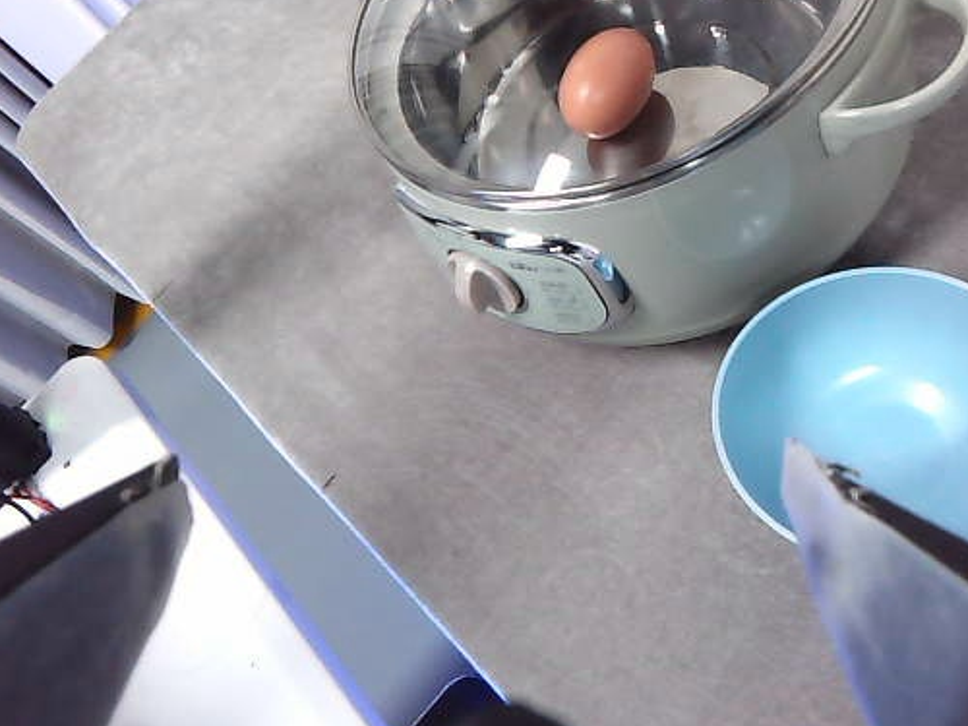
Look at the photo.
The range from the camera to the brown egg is 0.419 meters.
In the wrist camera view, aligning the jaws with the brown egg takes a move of 0.054 meters right and 0.022 meters up.
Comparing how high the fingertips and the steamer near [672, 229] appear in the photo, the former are lower.
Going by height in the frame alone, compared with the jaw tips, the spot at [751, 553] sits lower.
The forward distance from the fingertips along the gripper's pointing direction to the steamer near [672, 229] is 0.208 meters.
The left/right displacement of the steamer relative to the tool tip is 0.069 meters right.
